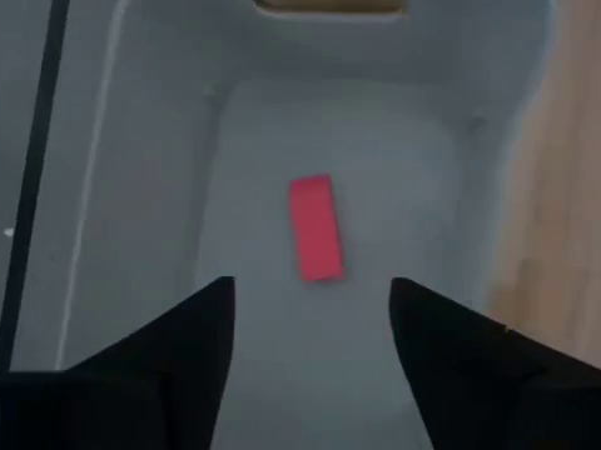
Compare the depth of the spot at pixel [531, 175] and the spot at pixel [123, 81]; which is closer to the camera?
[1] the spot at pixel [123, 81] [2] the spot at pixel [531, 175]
[1]
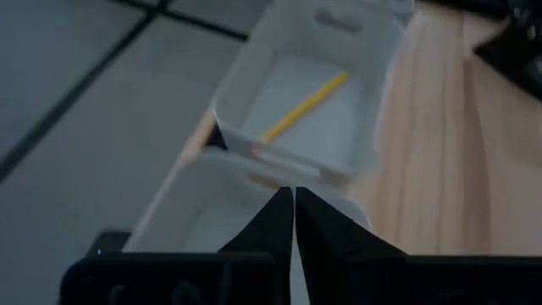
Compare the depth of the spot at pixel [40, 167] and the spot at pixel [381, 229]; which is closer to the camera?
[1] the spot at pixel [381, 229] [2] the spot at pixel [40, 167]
[1]
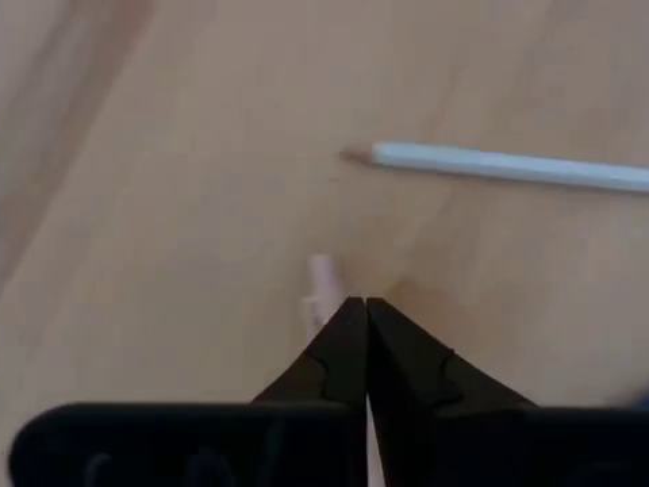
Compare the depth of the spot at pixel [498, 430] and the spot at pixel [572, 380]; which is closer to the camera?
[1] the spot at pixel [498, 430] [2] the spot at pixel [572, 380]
[1]
